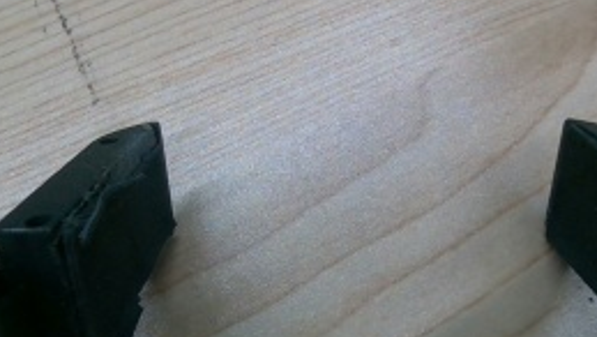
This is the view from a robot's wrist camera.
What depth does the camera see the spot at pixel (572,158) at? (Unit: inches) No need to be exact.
3 in
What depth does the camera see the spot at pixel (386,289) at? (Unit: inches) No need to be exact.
4 in
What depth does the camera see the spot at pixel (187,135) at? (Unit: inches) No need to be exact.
4 in
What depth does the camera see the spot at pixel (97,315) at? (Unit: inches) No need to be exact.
3 in
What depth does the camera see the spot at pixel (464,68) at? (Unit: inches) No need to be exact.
5 in
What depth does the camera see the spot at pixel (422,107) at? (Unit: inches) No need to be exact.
4 in
